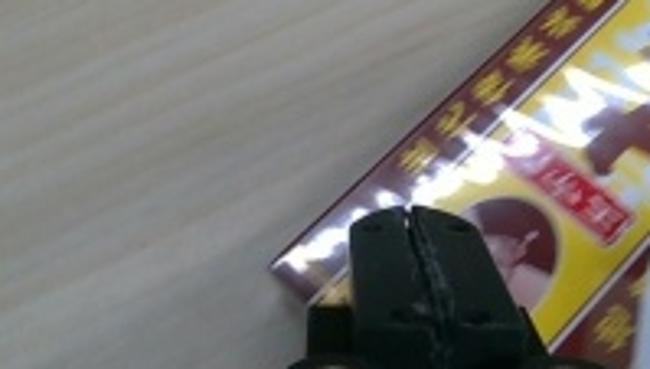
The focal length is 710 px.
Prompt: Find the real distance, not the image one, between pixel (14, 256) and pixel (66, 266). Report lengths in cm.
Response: Straight line: 1.3 centimeters.

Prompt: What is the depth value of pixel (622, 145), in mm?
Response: About 150 millimeters from the camera.

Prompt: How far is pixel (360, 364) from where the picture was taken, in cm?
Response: Approximately 7.5 centimeters.

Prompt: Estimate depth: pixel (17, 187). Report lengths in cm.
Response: The camera is 16.7 centimeters from pixel (17, 187).

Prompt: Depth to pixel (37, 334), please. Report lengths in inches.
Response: 6.0 inches, roughly.

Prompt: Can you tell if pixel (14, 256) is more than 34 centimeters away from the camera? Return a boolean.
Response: false

